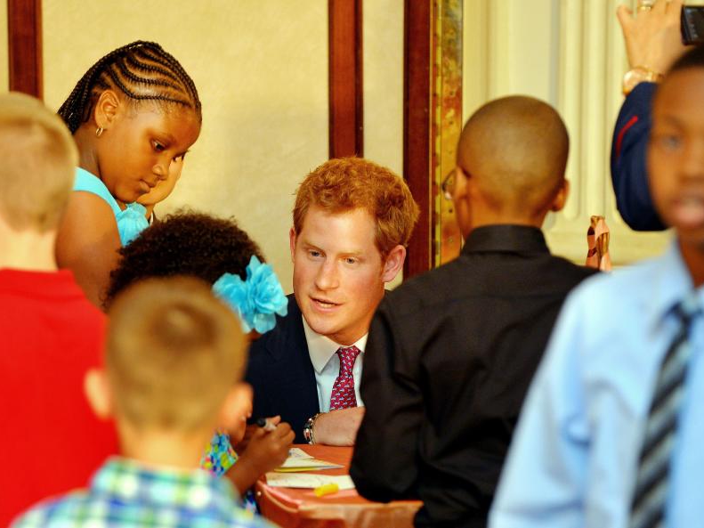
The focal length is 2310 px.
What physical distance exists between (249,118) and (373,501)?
4448 mm

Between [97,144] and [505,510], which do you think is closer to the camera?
[505,510]

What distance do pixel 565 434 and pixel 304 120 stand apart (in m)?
5.87

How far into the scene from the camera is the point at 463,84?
8807 mm

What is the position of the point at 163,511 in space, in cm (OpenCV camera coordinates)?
(-22, 28, 266)

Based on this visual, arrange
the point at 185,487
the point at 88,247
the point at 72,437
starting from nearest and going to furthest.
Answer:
the point at 185,487 → the point at 72,437 → the point at 88,247

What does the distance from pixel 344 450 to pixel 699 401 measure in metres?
2.86

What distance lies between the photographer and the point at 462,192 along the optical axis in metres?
4.14

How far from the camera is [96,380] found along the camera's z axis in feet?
9.54

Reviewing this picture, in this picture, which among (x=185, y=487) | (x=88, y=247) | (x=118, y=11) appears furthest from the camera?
(x=118, y=11)

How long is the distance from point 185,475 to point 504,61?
19.2ft

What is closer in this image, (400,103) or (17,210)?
(17,210)

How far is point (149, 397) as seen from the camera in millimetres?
2754

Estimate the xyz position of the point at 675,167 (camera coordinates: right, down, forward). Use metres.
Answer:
(0.40, -0.12, 2.85)

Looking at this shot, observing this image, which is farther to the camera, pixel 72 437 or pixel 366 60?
pixel 366 60

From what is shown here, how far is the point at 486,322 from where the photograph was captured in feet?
13.0

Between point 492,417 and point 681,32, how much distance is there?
93 cm

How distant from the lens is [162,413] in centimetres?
276

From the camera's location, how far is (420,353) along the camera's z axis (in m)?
3.99

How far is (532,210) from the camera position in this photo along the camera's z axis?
159 inches

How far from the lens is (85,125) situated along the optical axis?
6.14 meters

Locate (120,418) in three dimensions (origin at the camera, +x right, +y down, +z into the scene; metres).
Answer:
(-0.28, 0.19, 2.80)

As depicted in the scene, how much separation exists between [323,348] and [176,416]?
10.8ft
